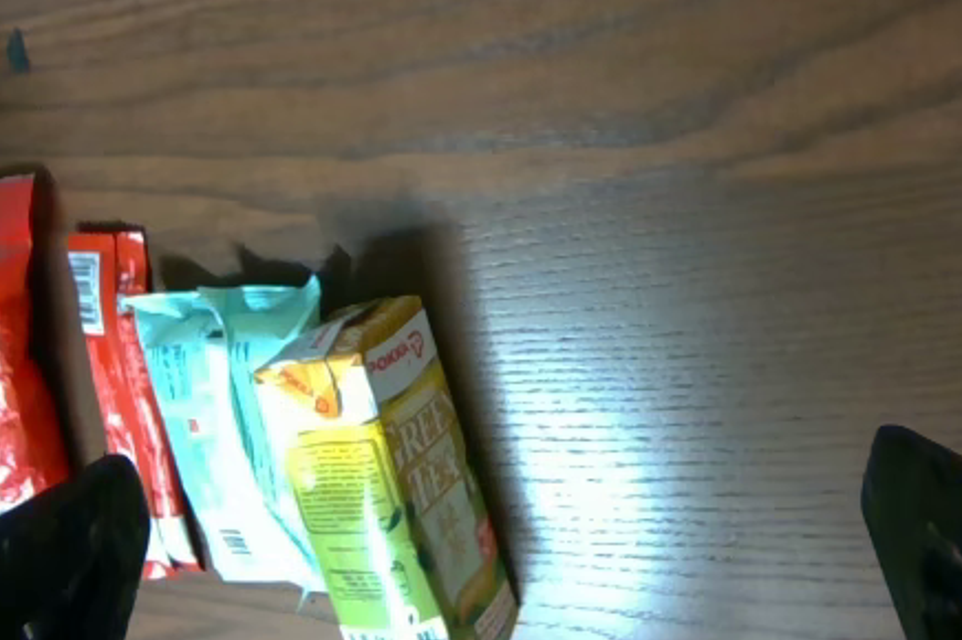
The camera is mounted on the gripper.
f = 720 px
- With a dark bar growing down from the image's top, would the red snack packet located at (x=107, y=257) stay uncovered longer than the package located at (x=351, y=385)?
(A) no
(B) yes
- (A) no
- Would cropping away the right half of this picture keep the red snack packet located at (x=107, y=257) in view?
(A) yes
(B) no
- (A) yes
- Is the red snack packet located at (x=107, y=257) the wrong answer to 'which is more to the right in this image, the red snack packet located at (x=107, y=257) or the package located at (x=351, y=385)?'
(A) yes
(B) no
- (A) yes
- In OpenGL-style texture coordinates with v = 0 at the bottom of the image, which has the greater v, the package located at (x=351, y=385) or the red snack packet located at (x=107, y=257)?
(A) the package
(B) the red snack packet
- (B) the red snack packet
